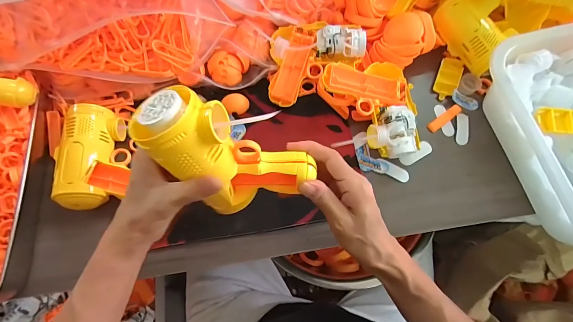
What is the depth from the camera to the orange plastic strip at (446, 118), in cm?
43.4
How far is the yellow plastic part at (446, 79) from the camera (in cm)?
44.9
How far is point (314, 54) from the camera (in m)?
0.40
